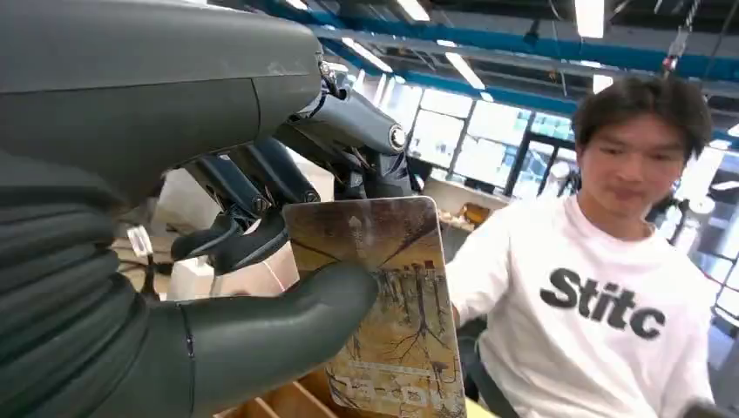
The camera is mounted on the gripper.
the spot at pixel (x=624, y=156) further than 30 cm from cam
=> Yes
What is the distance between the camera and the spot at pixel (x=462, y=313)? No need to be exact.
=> Depth: 69 cm.
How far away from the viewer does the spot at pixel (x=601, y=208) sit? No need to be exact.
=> Estimated at 70 cm.
